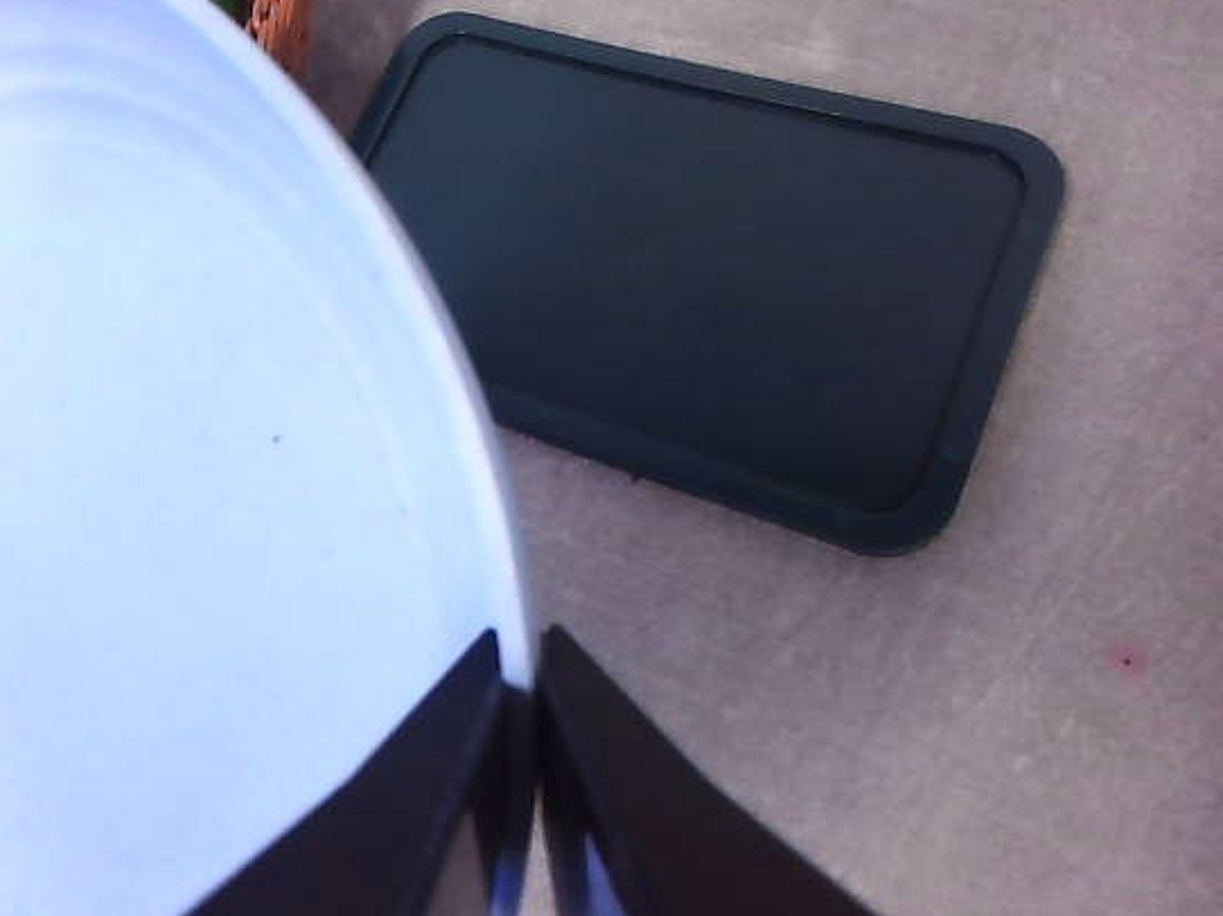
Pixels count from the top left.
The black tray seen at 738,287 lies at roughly 37.3 centimetres from the camera.
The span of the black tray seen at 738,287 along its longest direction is 26.7 centimetres.
